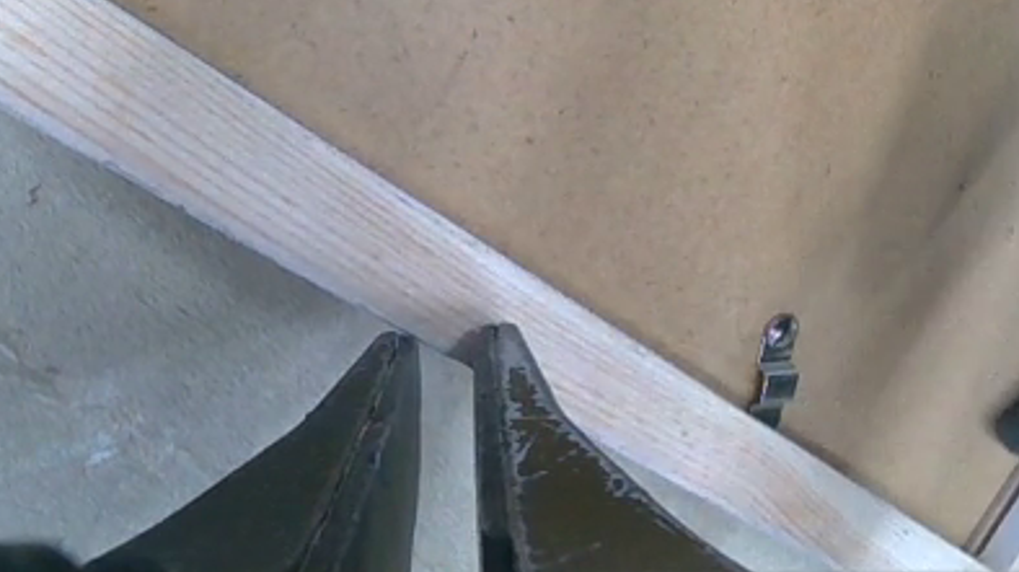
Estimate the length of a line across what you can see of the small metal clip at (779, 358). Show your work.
True size: about 2.0 cm
Edge pixels: (768, 425), (788, 313)
Size in pixels = sqrt((788 - 768)^2 + (425 - 313)^2) = 114 px
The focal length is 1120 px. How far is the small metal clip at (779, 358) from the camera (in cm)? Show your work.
Depth = focal length * true size / size in pixels = 1120 * 2.0 / 114 = 19.6 cm
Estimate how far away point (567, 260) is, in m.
0.164
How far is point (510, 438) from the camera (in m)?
0.101
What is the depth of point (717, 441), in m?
0.179
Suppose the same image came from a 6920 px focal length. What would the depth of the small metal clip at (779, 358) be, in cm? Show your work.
Depth = focal length * true size / size in pixels = 6920 * 2.0 / 114 = 121.4 cm
